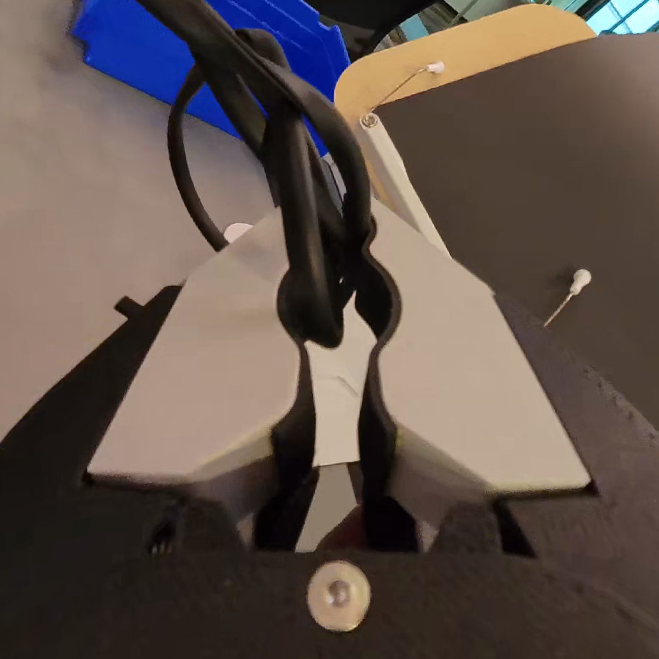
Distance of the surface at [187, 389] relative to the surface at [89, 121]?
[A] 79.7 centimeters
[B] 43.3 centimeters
[B]
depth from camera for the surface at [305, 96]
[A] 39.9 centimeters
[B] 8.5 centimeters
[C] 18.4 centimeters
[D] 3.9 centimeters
[B]
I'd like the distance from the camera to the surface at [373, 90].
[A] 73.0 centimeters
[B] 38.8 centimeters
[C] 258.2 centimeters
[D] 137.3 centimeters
[B]
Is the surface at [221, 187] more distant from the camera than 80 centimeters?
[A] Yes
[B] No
[B]
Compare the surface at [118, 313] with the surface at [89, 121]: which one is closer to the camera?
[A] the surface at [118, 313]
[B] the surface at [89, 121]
[A]
